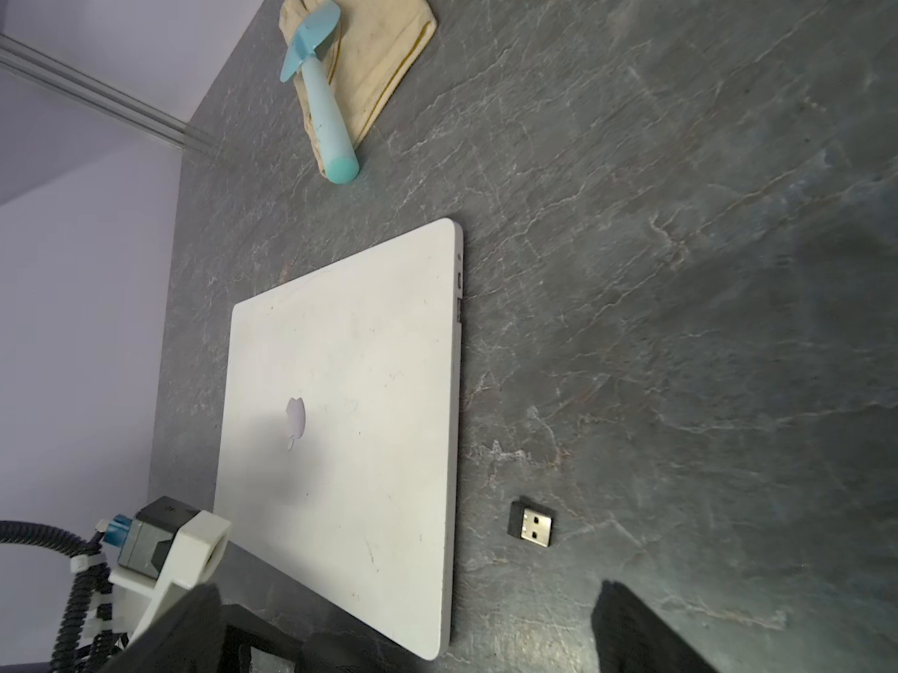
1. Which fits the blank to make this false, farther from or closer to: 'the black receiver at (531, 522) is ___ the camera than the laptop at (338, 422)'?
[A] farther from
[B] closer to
A
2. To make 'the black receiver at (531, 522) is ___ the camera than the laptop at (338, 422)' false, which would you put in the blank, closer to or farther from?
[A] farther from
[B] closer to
A
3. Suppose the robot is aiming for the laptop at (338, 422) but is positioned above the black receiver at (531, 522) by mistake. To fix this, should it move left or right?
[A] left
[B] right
A
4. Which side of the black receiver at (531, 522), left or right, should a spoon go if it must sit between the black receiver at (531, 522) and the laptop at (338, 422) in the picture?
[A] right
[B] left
B
